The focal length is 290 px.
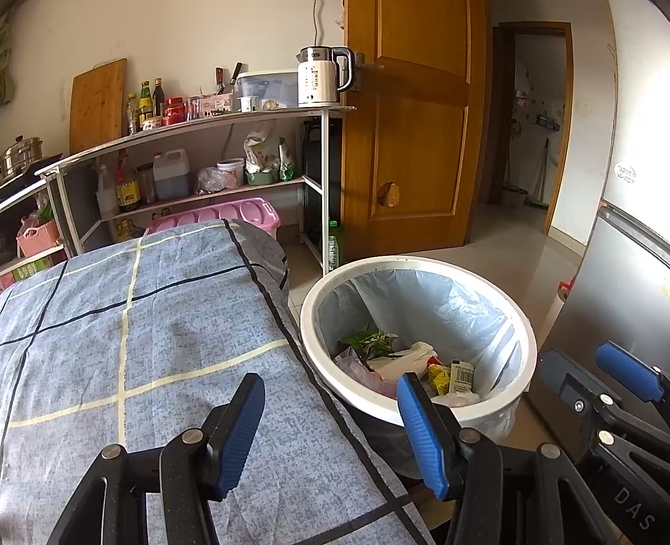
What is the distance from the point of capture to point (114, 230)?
1.12 meters

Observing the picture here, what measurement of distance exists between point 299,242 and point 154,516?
149.9cm

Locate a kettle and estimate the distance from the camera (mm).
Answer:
(320, 77), 832 mm

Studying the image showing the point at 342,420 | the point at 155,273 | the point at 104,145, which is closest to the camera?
the point at 342,420

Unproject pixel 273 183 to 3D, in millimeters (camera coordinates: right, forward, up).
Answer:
(-273, 1259, 403)

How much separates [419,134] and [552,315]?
0.95 m

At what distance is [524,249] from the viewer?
5.630 ft

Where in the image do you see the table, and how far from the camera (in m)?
[112,330], 0.244 m

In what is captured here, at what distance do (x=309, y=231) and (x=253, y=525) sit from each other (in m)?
1.42

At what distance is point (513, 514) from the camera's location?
0.05 metres

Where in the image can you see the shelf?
(222, 126)

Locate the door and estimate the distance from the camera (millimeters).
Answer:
(412, 112), 1151 millimeters

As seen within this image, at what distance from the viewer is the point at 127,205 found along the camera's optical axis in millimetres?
1045

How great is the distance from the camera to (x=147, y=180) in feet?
3.48

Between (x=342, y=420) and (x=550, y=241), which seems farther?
(x=550, y=241)

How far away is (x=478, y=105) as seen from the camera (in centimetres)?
120.9

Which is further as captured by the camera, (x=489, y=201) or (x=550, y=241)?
(x=489, y=201)

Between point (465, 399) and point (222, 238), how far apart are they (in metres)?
0.40

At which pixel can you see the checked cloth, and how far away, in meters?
(146,330), 0.247 meters

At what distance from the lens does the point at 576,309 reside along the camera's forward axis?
20.79 inches

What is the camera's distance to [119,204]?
1027mm

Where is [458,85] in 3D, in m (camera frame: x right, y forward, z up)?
(0.599, 1.127, 0.936)
